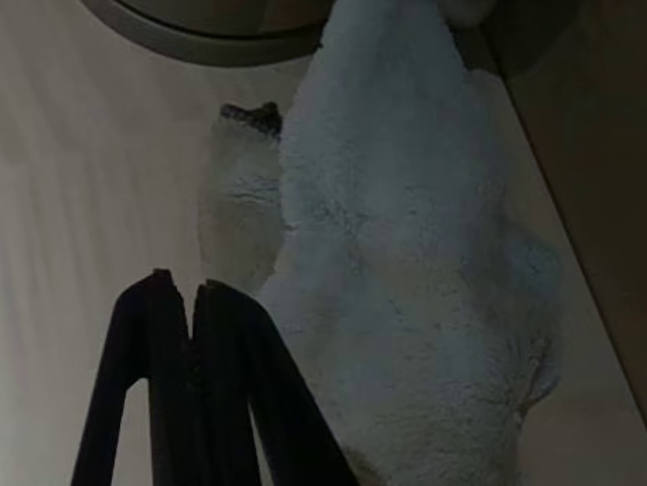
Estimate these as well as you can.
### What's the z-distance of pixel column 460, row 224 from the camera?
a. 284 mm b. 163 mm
a

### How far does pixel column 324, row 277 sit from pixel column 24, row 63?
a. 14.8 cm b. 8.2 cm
a

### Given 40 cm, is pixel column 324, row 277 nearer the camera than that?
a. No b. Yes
b

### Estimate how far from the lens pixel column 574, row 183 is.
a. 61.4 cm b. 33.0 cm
b

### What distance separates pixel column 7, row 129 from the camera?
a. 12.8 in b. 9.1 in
a

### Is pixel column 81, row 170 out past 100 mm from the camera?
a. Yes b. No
a

